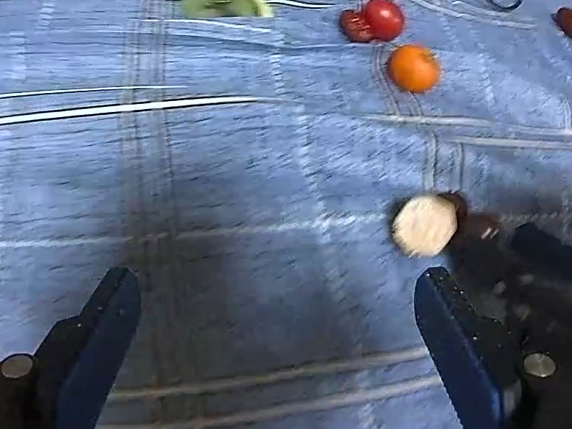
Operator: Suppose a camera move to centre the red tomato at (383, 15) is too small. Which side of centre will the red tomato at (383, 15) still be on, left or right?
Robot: right
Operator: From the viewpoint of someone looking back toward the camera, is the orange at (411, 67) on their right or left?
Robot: left
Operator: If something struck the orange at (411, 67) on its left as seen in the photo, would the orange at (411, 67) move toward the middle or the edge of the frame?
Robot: the edge
